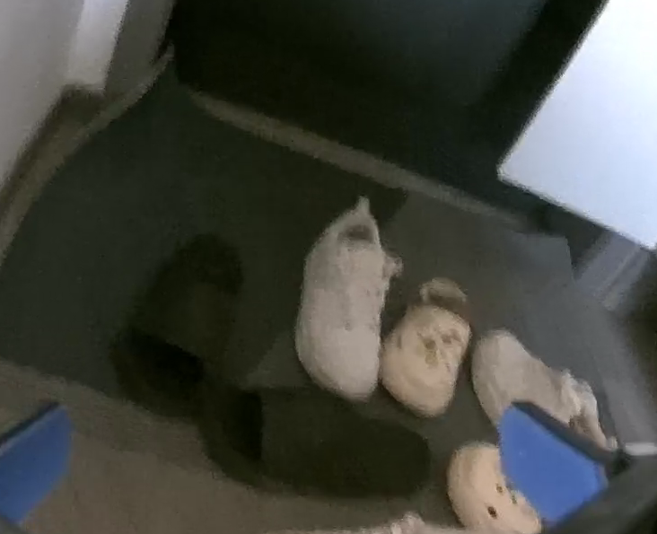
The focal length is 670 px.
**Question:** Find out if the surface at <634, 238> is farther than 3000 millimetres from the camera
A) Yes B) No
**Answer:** B

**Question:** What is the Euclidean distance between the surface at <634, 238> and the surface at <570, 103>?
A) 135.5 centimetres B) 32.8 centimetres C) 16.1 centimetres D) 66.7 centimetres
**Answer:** B

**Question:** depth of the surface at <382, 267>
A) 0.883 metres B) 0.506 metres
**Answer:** A

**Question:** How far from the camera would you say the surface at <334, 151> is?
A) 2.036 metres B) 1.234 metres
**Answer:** B

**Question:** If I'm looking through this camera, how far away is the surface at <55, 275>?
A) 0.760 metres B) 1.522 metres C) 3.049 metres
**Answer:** A

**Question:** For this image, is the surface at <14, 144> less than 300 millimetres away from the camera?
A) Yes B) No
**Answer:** B

